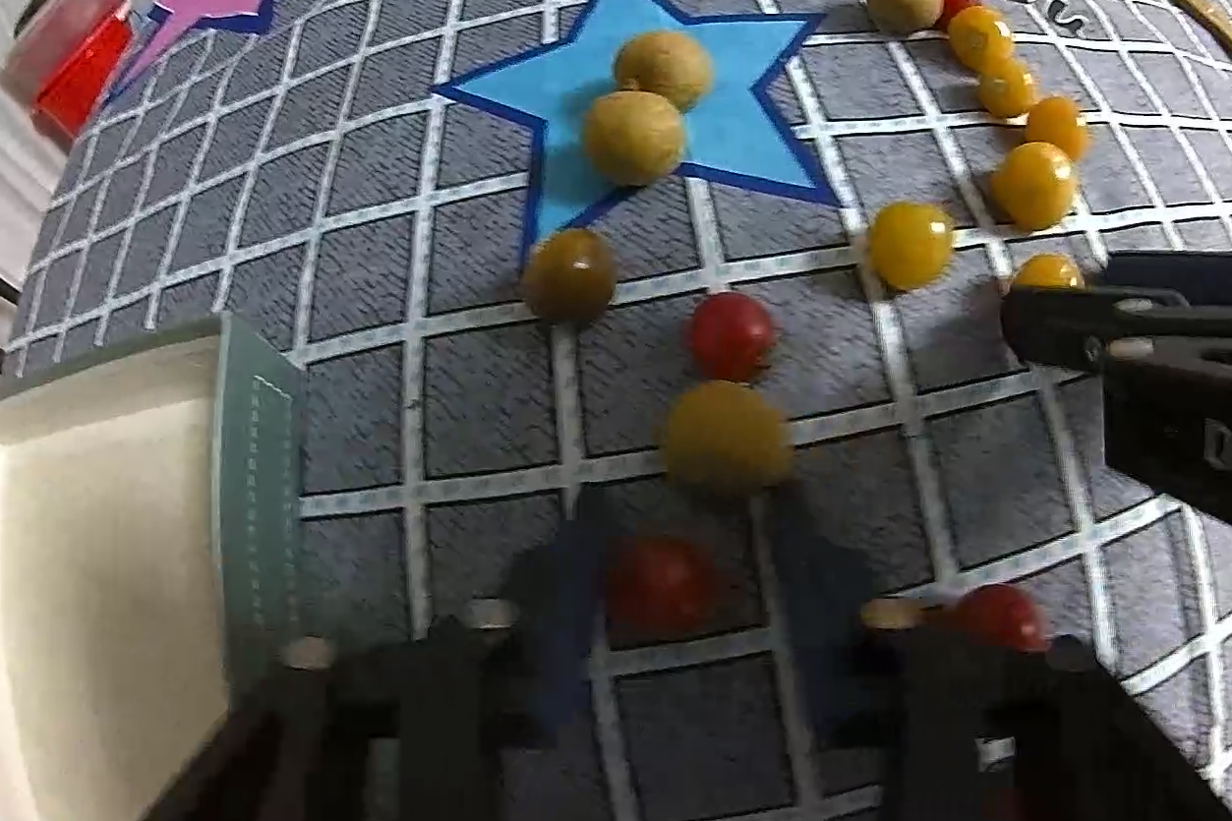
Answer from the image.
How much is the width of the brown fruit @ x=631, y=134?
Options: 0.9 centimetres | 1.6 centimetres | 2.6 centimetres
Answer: 2.6 centimetres
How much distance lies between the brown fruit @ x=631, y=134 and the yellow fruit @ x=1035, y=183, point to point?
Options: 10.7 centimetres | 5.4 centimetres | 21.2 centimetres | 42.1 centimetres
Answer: 10.7 centimetres
